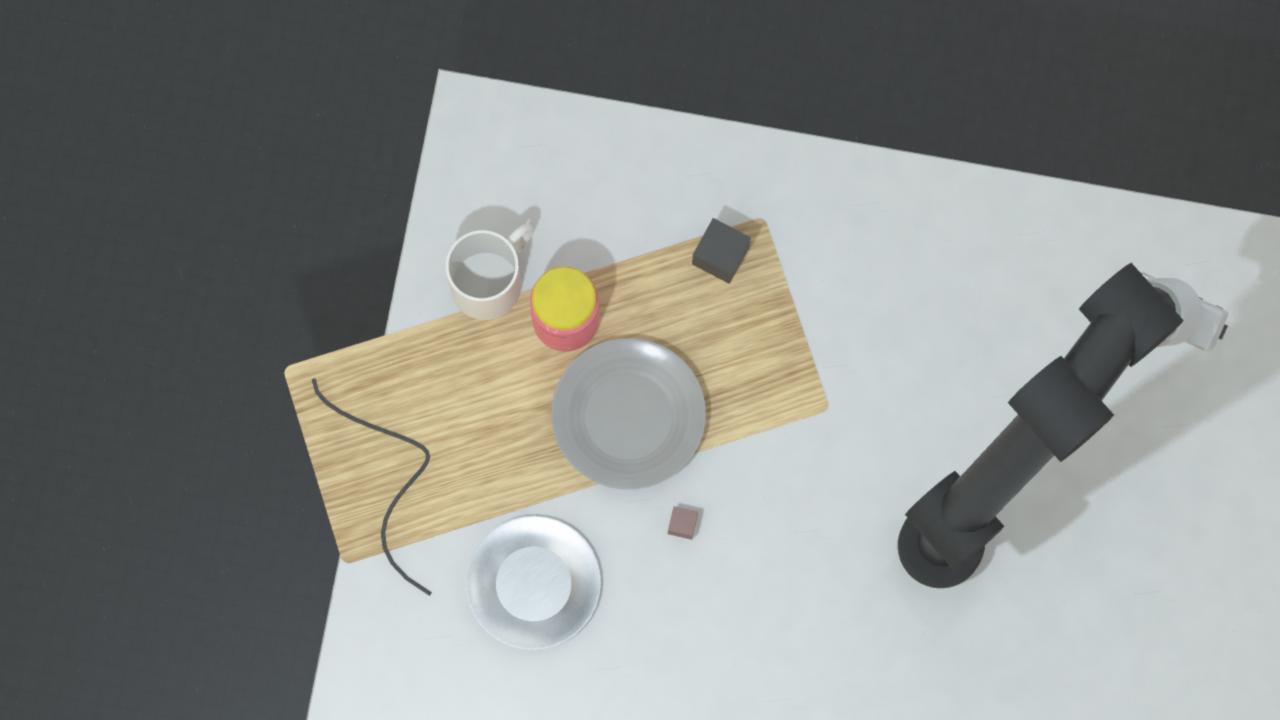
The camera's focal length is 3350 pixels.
The distance from the camera to the jar at pixel column 564, row 308 is 3.68 m.
In this photo, of the plate at pixel column 628, row 413 and point column 754, row 21, the more distant one is point column 754, row 21.
The distance from the camera to the block at pixel column 682, row 522 is 3.72 m.
The photo places point column 1175, row 678 at a depth of 3.72 m.
Point column 564, row 385 has a depth from the camera of 3.76 m.
Of point column 766, row 363 and point column 238, row 404, nearest the camera position is point column 766, row 363.
